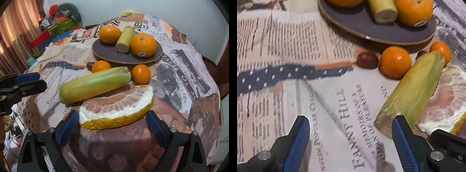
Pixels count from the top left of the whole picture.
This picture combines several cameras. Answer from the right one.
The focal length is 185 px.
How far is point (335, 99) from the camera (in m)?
0.18
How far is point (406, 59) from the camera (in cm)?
20.2
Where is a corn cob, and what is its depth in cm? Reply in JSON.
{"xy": [414, 86], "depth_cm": 16.7}
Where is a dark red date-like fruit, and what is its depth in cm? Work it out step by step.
Location: (367, 60)
Endpoints: (356, 58), (378, 62)
Size in pixels = √((378 - 356)² + (62 - 58)²) = 22 px
Real size ≈ 2.7 cm
Depth = focal length × real size / size in pixels = 185 × 2.7 / 22 = 22.7 cm
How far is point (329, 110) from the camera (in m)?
0.17
